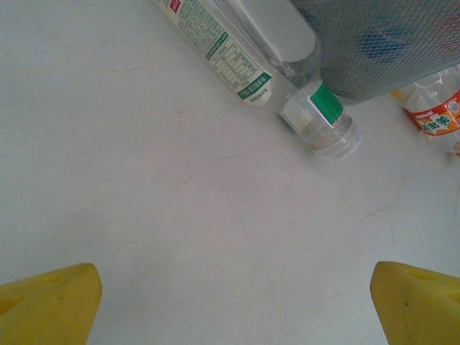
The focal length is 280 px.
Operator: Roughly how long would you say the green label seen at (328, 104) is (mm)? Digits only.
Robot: 25
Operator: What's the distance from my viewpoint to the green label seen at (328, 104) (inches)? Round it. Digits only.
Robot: 8
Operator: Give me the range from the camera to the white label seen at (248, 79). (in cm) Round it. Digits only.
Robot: 20
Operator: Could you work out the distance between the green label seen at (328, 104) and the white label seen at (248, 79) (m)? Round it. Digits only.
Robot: 0.06
